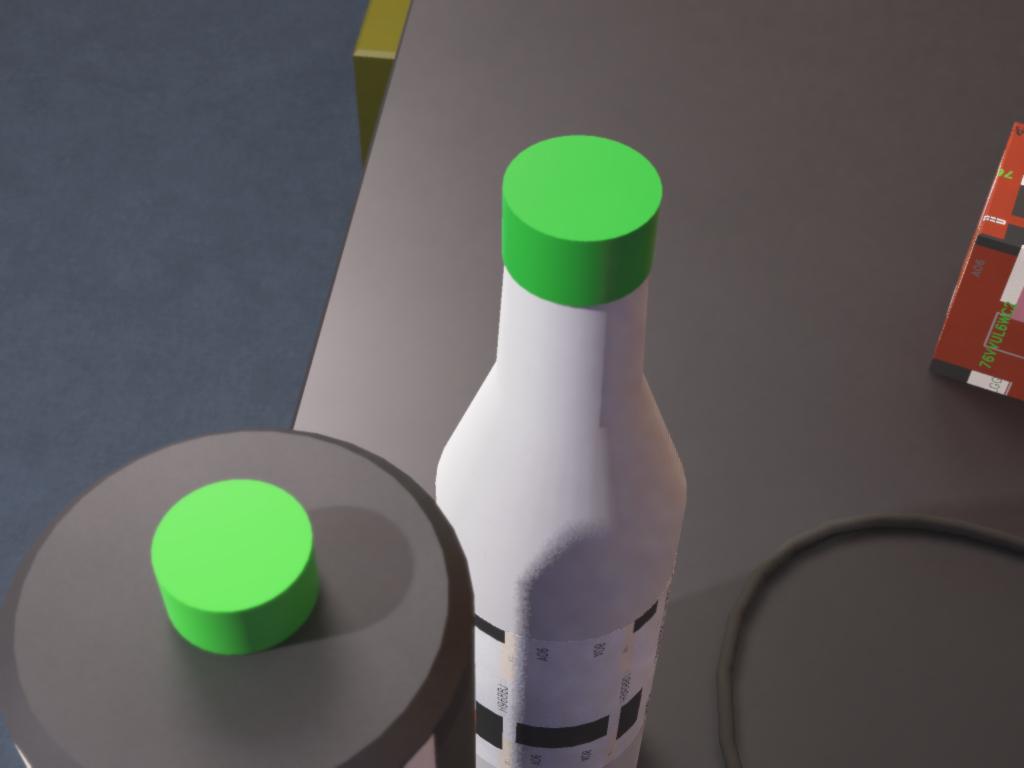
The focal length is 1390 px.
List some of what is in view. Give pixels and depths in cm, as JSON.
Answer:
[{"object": "cap", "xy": [236, 566], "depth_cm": 20.3}]

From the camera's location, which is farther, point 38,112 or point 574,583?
point 38,112

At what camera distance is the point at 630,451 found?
300 mm

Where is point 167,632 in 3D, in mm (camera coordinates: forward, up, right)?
(209, -38, -52)

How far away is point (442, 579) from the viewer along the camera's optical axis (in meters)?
0.22

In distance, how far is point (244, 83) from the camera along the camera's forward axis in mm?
1987

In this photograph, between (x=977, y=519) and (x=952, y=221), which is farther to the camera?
(x=952, y=221)

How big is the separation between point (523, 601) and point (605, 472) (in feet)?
0.13

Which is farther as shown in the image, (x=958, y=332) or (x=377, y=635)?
(x=958, y=332)

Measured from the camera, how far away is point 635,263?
0.26 m

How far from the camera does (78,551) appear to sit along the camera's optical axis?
0.718 ft

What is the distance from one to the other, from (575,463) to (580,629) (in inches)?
2.00

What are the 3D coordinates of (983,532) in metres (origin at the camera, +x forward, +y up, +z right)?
(0.486, -0.052, 0.165)

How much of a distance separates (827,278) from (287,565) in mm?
412

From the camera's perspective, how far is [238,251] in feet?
5.78

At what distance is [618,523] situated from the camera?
0.31m

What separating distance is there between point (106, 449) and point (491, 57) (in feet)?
3.32

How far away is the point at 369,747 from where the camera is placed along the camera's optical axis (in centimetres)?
19.8
